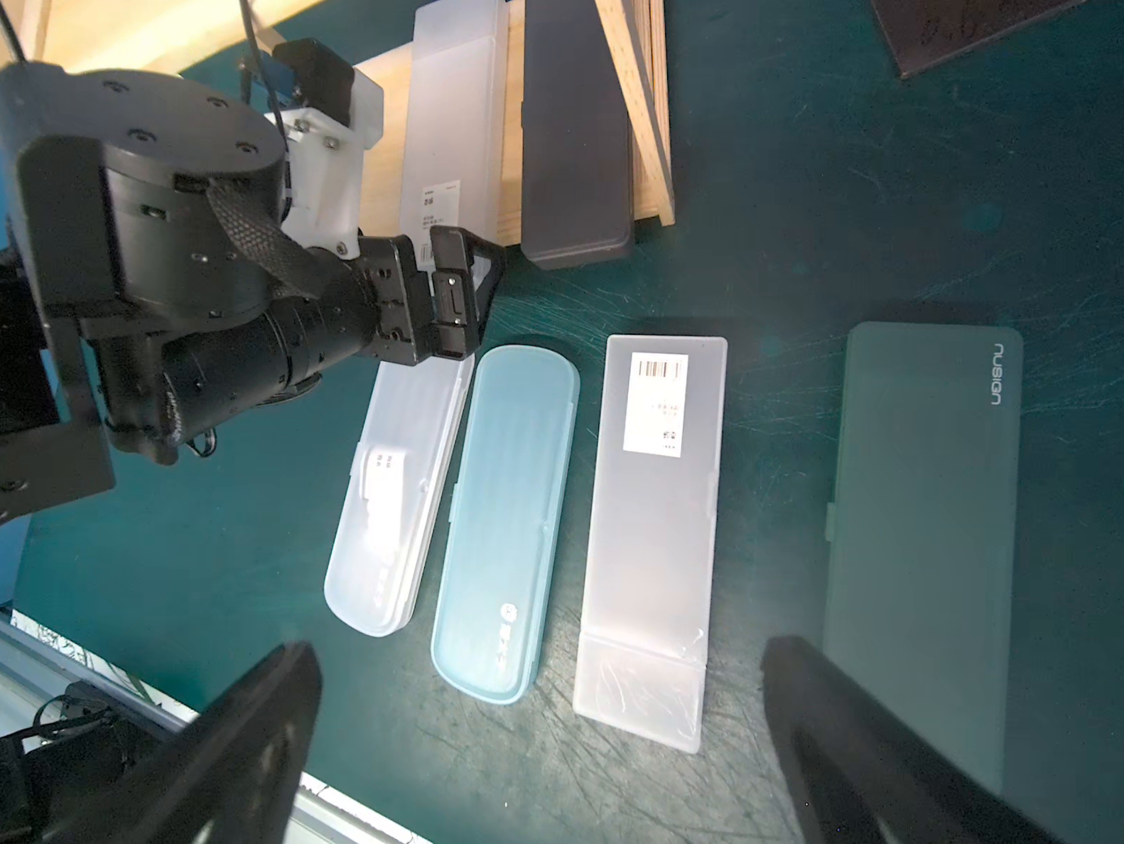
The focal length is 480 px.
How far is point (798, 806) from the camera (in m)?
0.09
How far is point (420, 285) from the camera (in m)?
0.26
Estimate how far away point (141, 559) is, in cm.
48.8
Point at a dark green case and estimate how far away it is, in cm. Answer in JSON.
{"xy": [925, 495], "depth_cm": 23.3}
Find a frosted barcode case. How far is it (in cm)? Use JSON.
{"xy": [651, 537], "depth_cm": 27.7}
